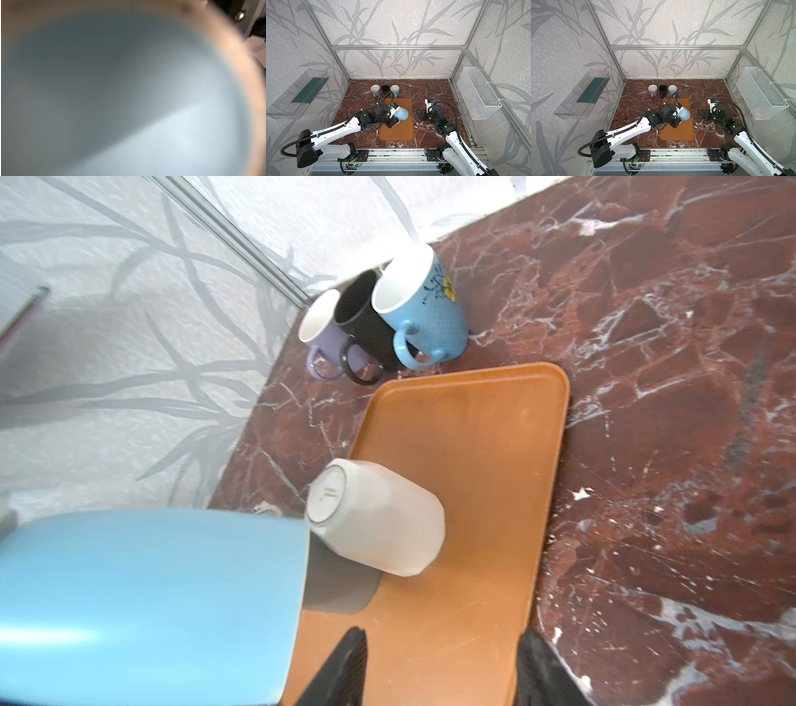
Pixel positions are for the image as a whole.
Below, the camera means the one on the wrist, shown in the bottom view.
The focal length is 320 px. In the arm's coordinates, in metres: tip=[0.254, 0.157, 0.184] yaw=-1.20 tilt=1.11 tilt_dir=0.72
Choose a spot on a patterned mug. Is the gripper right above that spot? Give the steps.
Patterned mug: at (426, 313)
Going straight down, the gripper lands at: (578, 652)
Error right in the picture ≈ -0.068 m
Error up in the picture ≈ 0.288 m
Picture right, in the arm's axes = (cos(yaw), sin(yaw)) = (cos(-1.20), sin(-1.20)) = (0.362, -0.932)
Picture up, in the arm's axes = (-sin(yaw), cos(yaw)) = (0.932, 0.362)
Move = error right × picture right + error up × picture up = -0.068 × (0.362, -0.932) + 0.288 × (0.932, 0.362) = (0.244, 0.168) m
New position = tip + move = (0.254, 0.157) + (0.244, 0.168) = (0.498, 0.325) m
Distance to move = √(0.244² + 0.168²) = 0.296 m
Lined up (within 0.02 m)? 0.296 ≥ 0.02, so no
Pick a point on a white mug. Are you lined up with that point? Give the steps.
White mug: at (382, 521)
Going straight down, the gripper lands at: (578, 652)
Error right in the picture ≈ -0.106 m
Error up in the picture ≈ 0.082 m
Picture right, in the arm's axes = (cos(yaw), sin(yaw)) = (cos(-1.20), sin(-1.20)) = (0.362, -0.932)
Picture up, in the arm's axes = (-sin(yaw), cos(yaw)) = (0.932, 0.362)
Move = error right × picture right + error up × picture up = -0.106 × (0.362, -0.932) + 0.082 × (0.932, 0.362) = (0.038, 0.128) m
New position = tip + move = (0.254, 0.157) + (0.038, 0.128) = (0.292, 0.285) m
Distance to move = √(0.038² + 0.128²) = 0.134 m
Lined up (within 0.02 m)? 0.134 ≥ 0.02, so no
